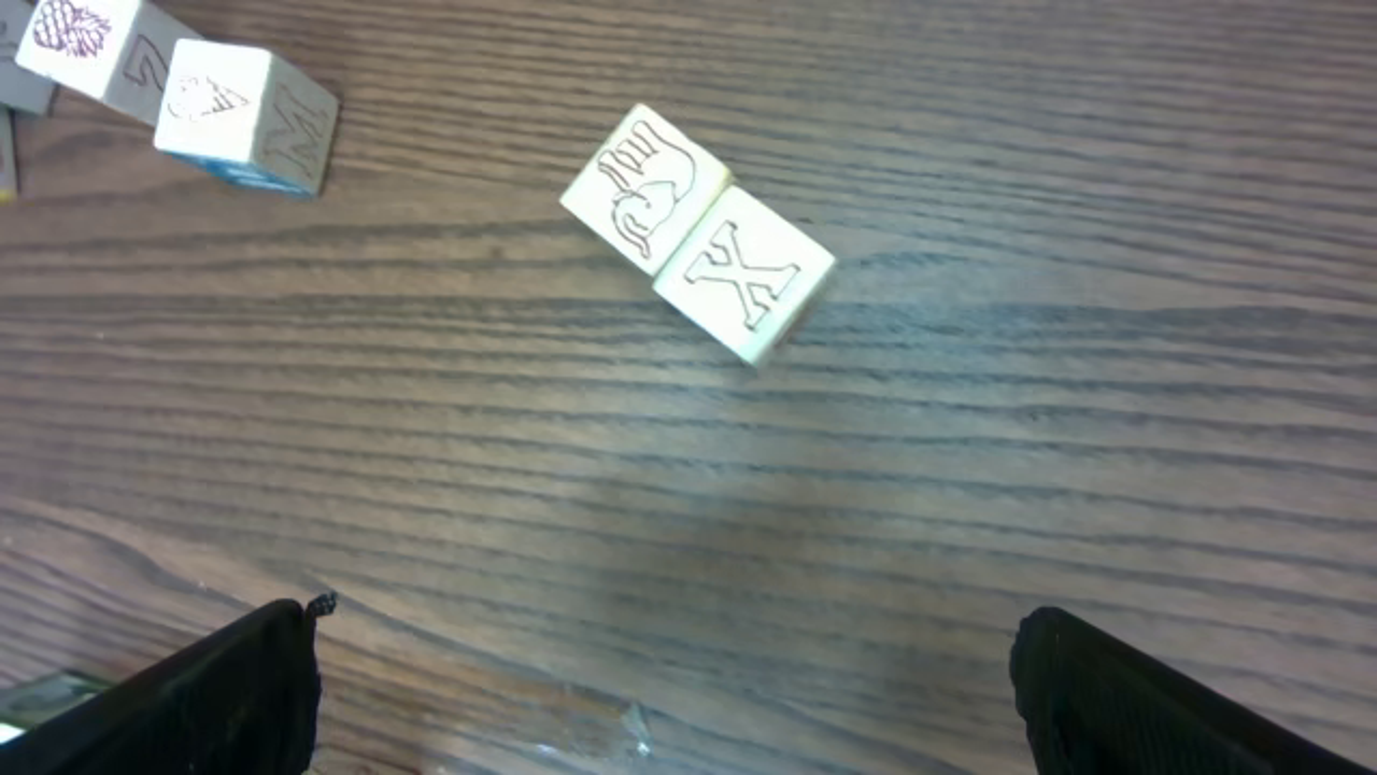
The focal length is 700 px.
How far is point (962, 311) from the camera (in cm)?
17.6
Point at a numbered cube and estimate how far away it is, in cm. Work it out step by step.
Location: (743, 276)
Endpoints: (692, 233), (798, 315)
Span in the image = √((798 - 692)² + (315 - 233)²) = 134 px
Actual span ≈ 3.0 cm
Distance = focal length · actual span / span in the image = 700 · 3.0 / 134 = 15.7 cm
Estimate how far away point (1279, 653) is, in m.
0.159
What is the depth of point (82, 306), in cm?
22.1
